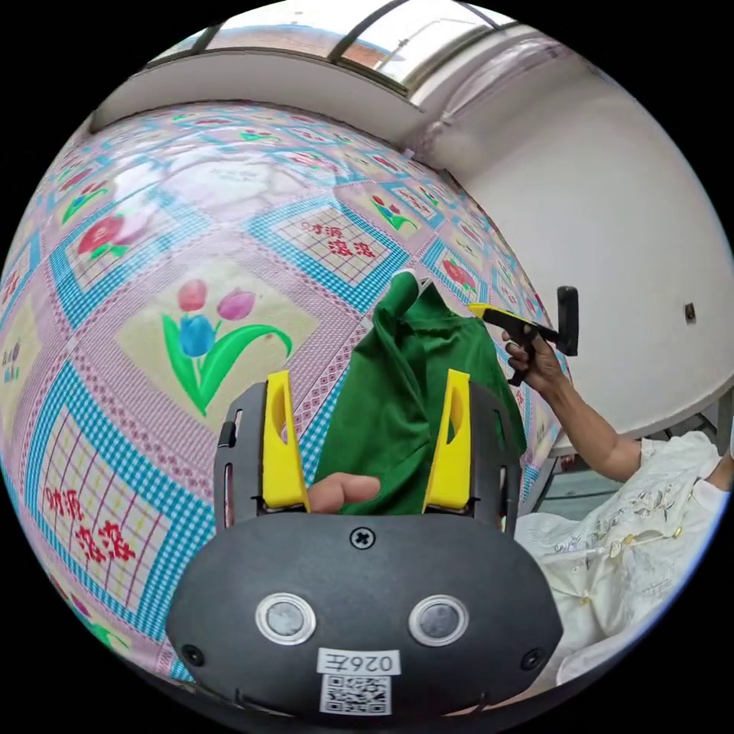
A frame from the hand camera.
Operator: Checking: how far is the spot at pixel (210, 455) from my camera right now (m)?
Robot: Estimated at 0.14 m.
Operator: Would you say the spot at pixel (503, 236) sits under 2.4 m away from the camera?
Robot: yes
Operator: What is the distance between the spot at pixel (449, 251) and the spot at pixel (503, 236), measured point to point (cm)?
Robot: Roughly 114 cm.
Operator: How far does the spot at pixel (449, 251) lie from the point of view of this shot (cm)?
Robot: Roughly 58 cm from the viewpoint.
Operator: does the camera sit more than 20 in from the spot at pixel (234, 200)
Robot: no
